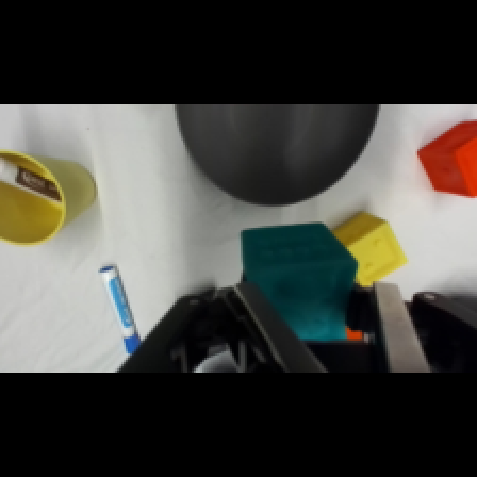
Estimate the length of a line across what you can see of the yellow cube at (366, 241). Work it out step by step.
Actual size ≈ 7.8 cm
Endpoints: (354, 215), (384, 276)
Apparent size = √((384 − 354)² + (276 − 215)²) = 68 px
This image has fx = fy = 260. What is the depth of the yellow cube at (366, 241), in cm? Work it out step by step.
Distance = focal length × actual size ÷ apparent size = 260 × 7.8 ÷ 68 = 29.8 cm
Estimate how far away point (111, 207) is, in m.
0.30
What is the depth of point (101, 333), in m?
0.35
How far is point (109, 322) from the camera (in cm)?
34.6
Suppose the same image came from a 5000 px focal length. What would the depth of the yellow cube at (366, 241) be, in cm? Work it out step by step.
Distance = focal length × actual size ÷ apparent size = 5000 × 7.8 ÷ 68 = 573.5 cm
